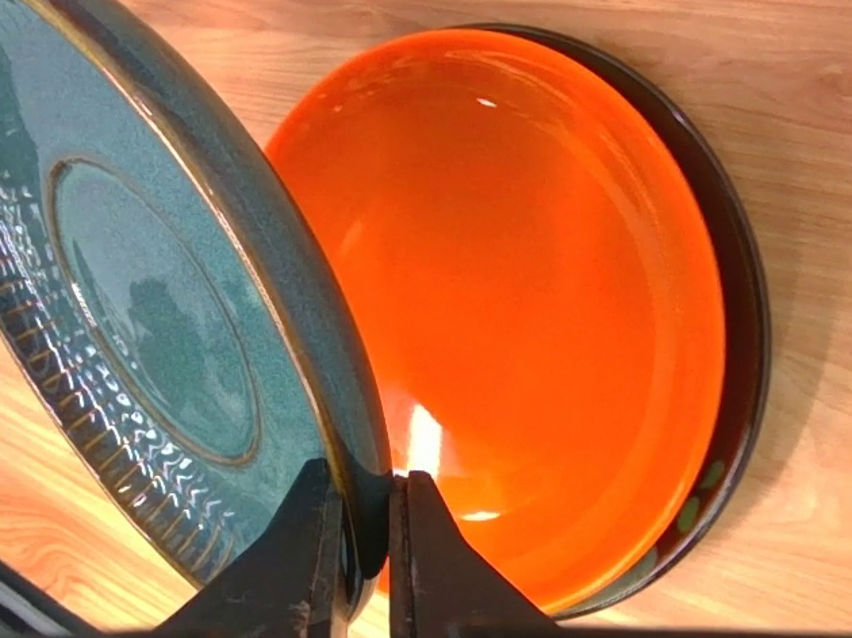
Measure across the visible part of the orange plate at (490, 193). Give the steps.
True span ≈ 13.5 cm
Edges: (423, 33), (635, 559)
Span in pixels = sqrt((635 - 423)^2 + (559 - 33)^2) = 567 px
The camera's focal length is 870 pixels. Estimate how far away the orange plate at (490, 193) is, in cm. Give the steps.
Distance = focal length * true span / span in pixels = 870 * 13.5 / 567 = 20.7 cm
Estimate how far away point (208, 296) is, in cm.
16.0
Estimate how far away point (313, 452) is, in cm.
15.2
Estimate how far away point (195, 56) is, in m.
0.304
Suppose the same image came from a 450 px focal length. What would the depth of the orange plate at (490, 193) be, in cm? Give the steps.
Distance = focal length * true span / span in pixels = 450 * 13.5 / 567 = 10.7 cm
